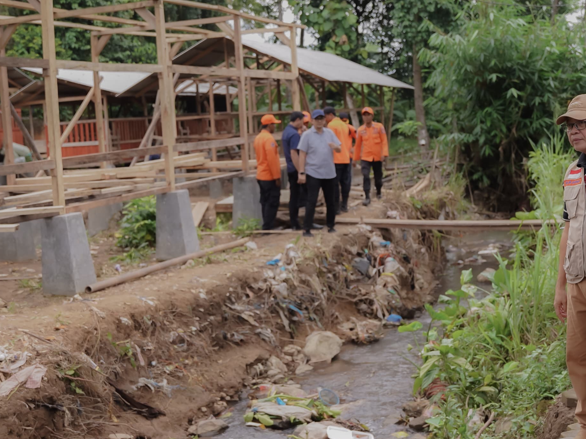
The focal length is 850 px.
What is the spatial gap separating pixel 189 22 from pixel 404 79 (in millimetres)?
15418

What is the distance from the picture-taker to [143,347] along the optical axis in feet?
25.2

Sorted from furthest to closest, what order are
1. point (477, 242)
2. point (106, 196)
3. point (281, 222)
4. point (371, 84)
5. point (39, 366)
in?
point (371, 84), point (477, 242), point (281, 222), point (106, 196), point (39, 366)

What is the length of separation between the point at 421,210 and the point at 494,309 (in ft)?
24.9

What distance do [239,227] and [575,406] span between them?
7386mm

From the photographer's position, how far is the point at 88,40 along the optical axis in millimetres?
23911

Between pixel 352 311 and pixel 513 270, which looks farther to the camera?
pixel 352 311

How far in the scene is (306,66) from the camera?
18.9m

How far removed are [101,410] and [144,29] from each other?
6.68 meters

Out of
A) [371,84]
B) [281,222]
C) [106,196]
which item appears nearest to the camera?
[106,196]

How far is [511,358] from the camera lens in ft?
22.5

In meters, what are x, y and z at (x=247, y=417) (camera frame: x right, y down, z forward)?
(-0.41, 1.76, 7.49)

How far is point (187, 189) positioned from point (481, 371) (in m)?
6.44

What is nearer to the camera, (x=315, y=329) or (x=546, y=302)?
(x=546, y=302)

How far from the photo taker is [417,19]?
2434 centimetres

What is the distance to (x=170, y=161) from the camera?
34.3 feet

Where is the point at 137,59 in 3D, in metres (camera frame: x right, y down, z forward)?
(-4.47, -4.57, 24.30)

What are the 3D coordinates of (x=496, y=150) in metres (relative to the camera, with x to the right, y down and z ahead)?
(3.89, -1.31, 16.47)

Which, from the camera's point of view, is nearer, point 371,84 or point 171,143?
point 171,143

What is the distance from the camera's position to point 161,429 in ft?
23.5

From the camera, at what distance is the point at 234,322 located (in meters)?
9.12

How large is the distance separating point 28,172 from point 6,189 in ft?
4.54

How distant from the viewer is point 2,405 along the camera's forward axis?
5.98 meters
